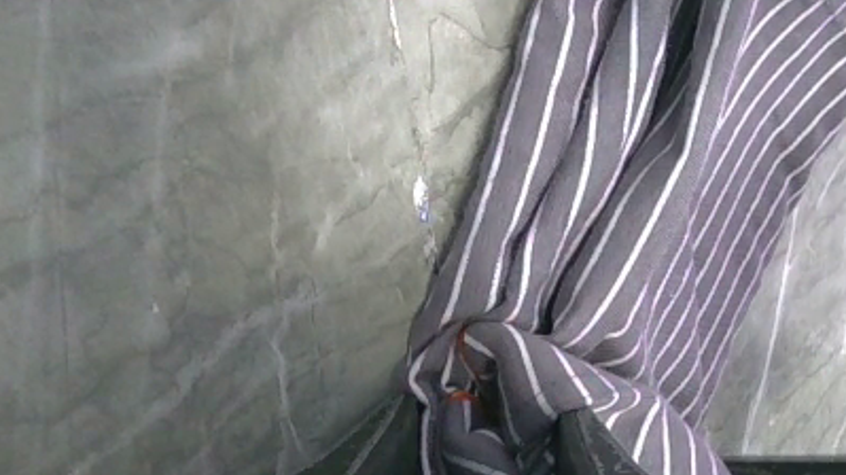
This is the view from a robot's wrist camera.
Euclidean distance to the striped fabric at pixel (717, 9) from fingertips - 93 mm.
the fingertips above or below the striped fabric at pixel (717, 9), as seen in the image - Below.
